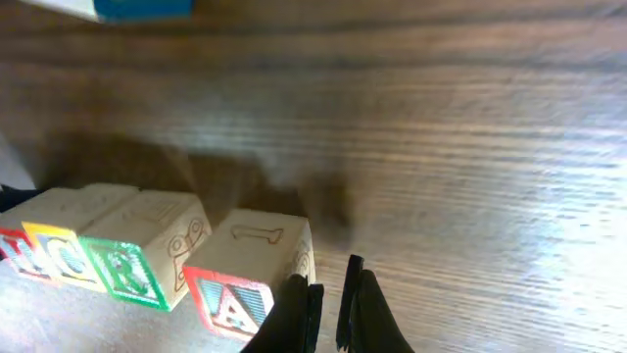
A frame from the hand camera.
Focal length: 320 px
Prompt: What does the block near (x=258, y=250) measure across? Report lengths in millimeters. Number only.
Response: 44

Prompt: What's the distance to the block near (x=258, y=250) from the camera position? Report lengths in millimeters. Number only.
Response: 96

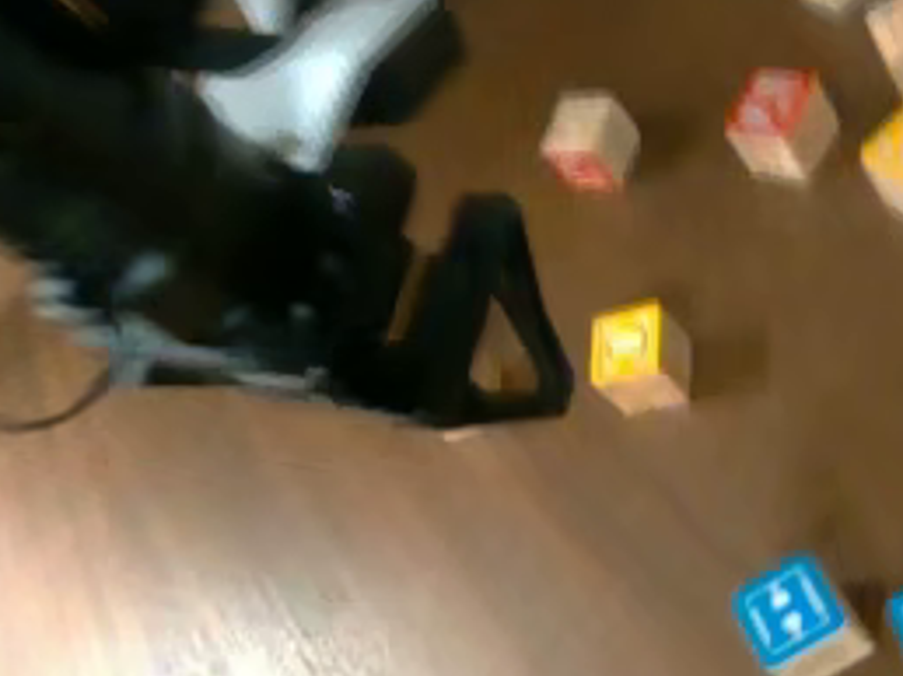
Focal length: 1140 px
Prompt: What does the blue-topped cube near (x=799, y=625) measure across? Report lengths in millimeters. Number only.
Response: 33

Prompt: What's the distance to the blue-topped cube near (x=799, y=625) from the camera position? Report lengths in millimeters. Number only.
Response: 368

